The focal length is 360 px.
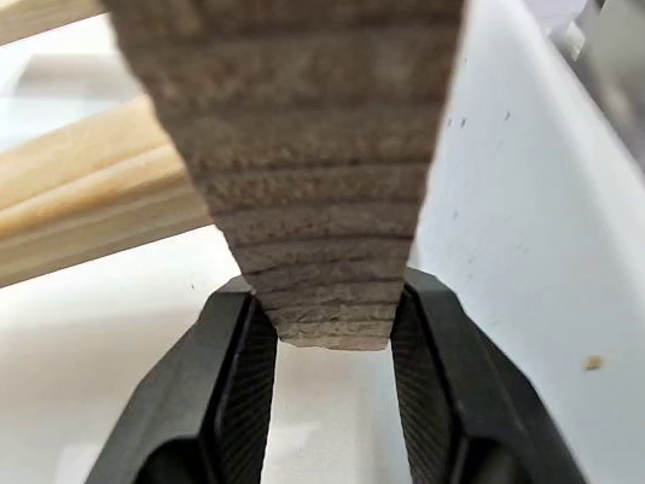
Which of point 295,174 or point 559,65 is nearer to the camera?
point 295,174

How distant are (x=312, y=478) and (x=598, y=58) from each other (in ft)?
0.753

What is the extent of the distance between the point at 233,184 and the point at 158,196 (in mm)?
40

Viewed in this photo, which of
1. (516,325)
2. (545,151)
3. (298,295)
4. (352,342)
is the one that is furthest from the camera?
(545,151)

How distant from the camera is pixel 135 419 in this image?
5.6 centimetres

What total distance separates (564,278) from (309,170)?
4.59 inches

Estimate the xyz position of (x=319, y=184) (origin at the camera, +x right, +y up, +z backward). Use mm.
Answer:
(0, 8, -52)

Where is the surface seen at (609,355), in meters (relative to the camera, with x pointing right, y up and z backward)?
(0.088, -0.035, -0.112)

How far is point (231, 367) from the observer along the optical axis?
6.2 cm

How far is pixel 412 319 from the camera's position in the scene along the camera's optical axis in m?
0.070

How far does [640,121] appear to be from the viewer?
17.4cm

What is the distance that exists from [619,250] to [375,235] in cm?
11.9

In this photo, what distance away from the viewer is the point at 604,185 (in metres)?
0.143

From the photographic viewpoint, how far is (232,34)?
3.7cm

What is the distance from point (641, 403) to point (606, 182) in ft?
0.270

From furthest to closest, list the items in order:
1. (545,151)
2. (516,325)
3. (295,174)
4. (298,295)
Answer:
1. (545,151)
2. (516,325)
3. (298,295)
4. (295,174)

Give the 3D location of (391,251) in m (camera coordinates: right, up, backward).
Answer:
(0.012, -0.002, -0.061)

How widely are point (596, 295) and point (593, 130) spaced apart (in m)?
0.079

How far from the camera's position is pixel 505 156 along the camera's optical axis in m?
0.158

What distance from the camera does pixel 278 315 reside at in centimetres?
8.0

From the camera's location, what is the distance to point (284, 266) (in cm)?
6.5

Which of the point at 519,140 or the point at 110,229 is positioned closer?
the point at 110,229

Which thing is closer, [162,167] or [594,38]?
[162,167]
